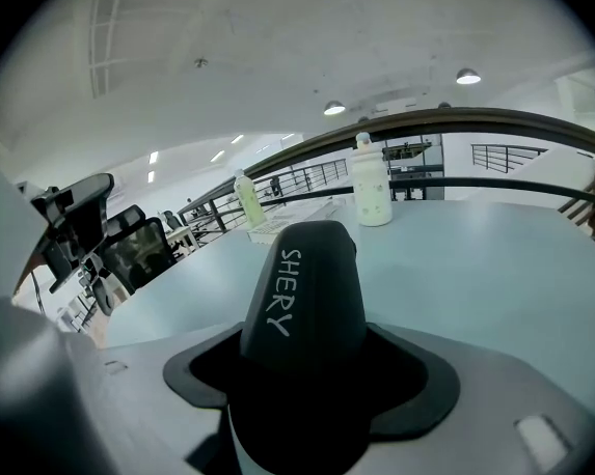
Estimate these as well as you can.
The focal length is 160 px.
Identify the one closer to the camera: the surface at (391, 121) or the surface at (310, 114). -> The surface at (391, 121)
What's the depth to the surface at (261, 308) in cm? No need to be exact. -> About 9 cm
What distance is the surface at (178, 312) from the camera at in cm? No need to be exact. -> About 25 cm
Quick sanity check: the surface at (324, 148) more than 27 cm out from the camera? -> Yes
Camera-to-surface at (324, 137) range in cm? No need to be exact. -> About 56 cm
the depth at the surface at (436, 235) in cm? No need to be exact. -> About 22 cm
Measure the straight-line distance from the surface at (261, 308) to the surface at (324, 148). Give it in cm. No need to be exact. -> About 66 cm
